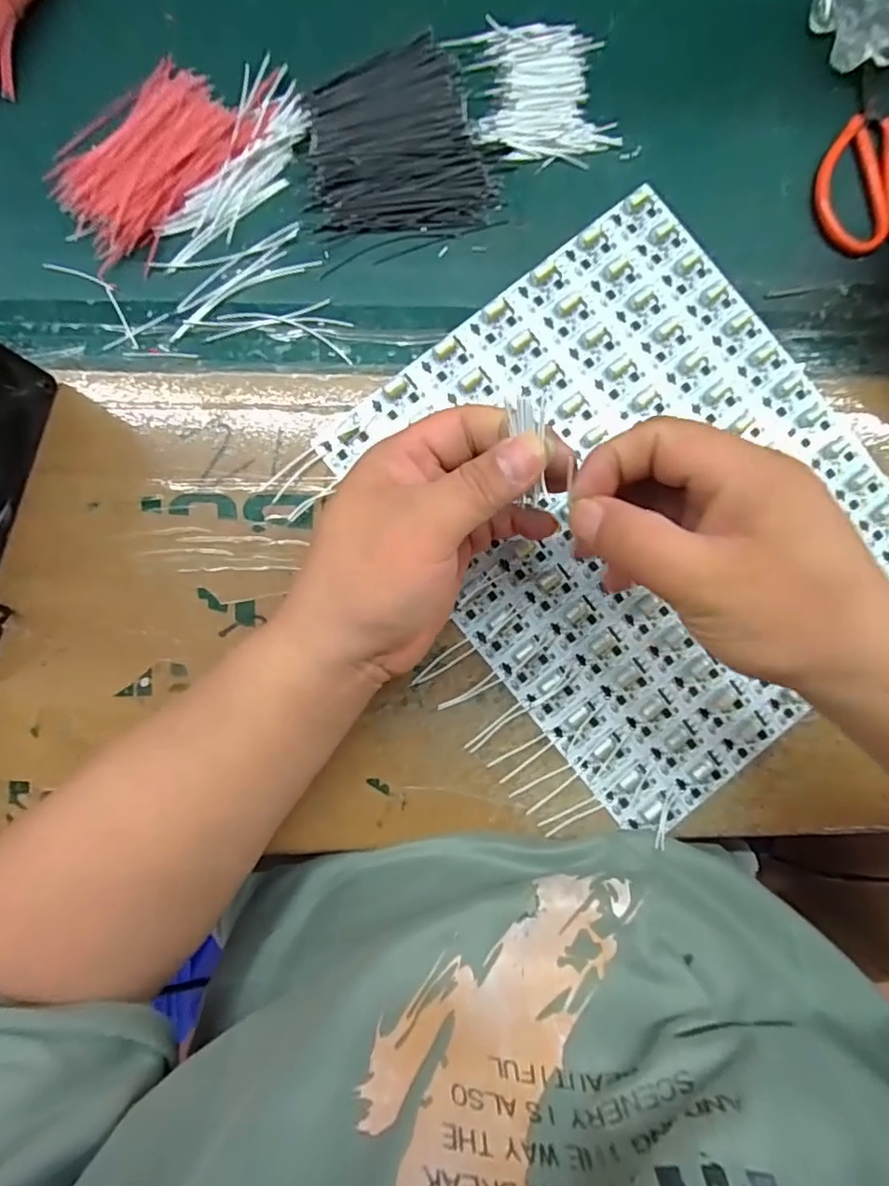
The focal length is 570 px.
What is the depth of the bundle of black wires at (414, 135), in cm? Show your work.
Opposite edges: (426, 32), (426, 236)
Real span ≈ 11.4 cm
Span in pixels = 236 − 32 = 204 px
Depth = focal length × real span / span in pixels = 570 × 11.4 / 204 = 31.9 cm
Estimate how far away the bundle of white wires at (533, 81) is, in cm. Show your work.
Opposite edges: (443, 44), (602, 44)
Real span ≈ 9.1 cm
Span in pixels = 602 − 443 = 159 px
Depth = focal length × real span / span in pixels = 570 × 9.1 / 159 = 32.6 cm
